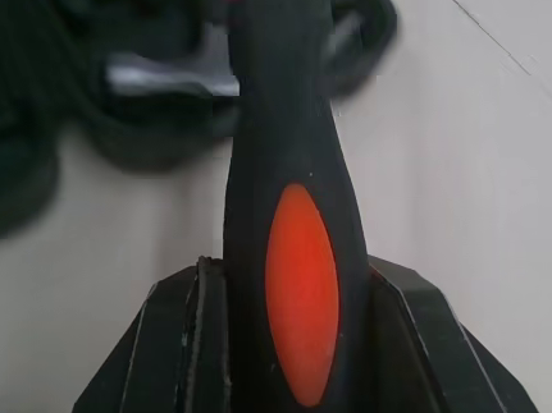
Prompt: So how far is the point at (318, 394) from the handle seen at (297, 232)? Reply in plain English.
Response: The straight-line distance between the point at (318, 394) and the handle seen at (297, 232) is 0.024 m.

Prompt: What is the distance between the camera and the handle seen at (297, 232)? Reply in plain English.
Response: The camera is separated from the handle seen at (297, 232) by 0.078 m.

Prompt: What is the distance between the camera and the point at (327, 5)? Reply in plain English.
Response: The distance from the camera to the point at (327, 5) comes out to 0.094 m.

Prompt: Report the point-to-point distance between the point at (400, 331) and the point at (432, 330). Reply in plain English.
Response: The vector from the point at (400, 331) to the point at (432, 330) has a length of 0.005 m.

